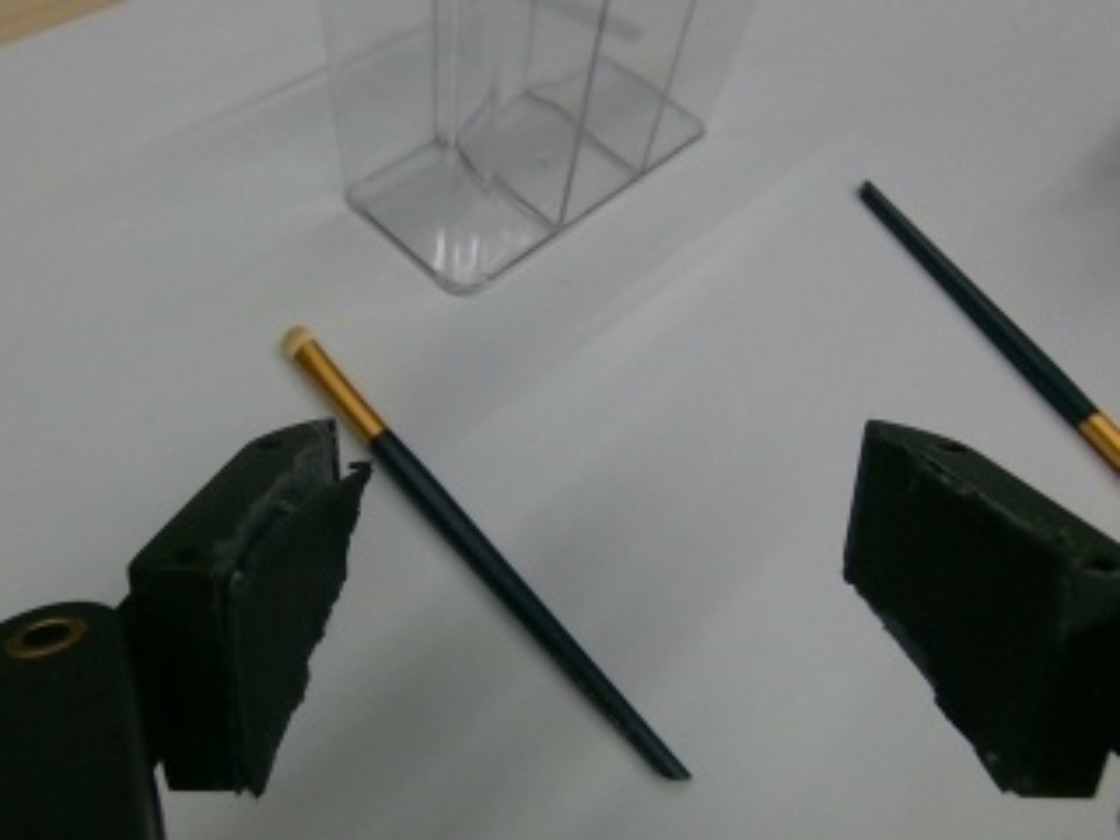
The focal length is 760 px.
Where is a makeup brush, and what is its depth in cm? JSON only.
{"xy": [404, 467], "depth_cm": 19.6}
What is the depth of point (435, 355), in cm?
21.9
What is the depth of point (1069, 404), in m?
0.23
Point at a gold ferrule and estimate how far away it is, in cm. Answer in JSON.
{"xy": [1100, 432], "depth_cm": 22.4}
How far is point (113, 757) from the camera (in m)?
0.05
